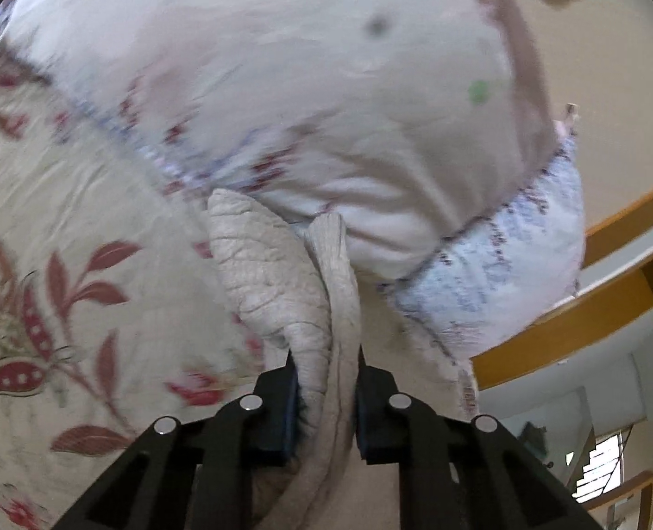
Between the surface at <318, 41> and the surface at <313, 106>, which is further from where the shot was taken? surface at <313, 106>
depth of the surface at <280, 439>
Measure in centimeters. 6.7
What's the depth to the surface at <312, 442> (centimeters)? 8.5
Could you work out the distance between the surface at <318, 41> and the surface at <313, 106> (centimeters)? 4.0
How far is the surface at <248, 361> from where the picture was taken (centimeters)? 17.3
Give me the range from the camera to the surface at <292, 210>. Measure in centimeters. 21.1
